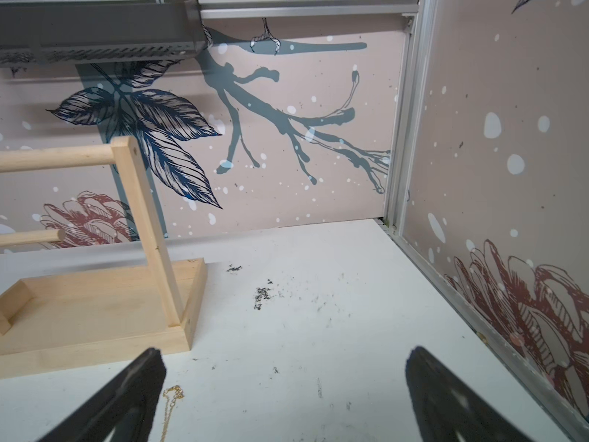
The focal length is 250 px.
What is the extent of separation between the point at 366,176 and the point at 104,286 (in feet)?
1.912

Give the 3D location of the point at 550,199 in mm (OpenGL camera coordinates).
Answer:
(287, 22, -290)

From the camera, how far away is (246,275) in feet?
1.487

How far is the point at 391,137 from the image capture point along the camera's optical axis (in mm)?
588

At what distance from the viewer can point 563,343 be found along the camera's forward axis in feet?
0.994

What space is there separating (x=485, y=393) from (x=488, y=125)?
31.4cm

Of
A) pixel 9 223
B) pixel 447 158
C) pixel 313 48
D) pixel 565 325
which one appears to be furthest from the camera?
pixel 9 223

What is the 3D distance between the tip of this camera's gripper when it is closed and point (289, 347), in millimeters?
255

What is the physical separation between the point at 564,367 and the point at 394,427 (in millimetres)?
227

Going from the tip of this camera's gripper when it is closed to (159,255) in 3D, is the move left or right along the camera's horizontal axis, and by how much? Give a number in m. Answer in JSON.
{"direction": "left", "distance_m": 0.147}

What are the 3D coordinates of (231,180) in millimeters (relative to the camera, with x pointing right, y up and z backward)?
(-150, 91, -584)

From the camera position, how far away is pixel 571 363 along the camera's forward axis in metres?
0.298

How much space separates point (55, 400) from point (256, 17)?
23.06 inches

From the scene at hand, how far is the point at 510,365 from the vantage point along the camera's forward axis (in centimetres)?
34.9

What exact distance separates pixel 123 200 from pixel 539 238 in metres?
0.743

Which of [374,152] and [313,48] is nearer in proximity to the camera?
[313,48]

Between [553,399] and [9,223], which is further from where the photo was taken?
[9,223]

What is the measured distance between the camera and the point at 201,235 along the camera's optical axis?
0.620m

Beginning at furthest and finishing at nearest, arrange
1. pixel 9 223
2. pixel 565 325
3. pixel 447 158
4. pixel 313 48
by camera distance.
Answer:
pixel 9 223 → pixel 313 48 → pixel 447 158 → pixel 565 325

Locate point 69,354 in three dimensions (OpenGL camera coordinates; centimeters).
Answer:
(-27.7, -15.3, -29.3)

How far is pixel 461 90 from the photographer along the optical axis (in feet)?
1.318

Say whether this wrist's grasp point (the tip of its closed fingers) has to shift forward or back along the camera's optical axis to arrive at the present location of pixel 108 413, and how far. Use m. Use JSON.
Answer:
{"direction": "back", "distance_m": 0.030}

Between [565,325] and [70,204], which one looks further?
[70,204]

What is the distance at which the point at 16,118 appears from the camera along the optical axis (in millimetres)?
471

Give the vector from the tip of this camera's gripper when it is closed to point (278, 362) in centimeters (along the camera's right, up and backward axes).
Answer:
(-1.7, -11.5, -21.3)

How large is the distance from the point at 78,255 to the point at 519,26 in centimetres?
81.9

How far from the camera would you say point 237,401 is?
0.271m
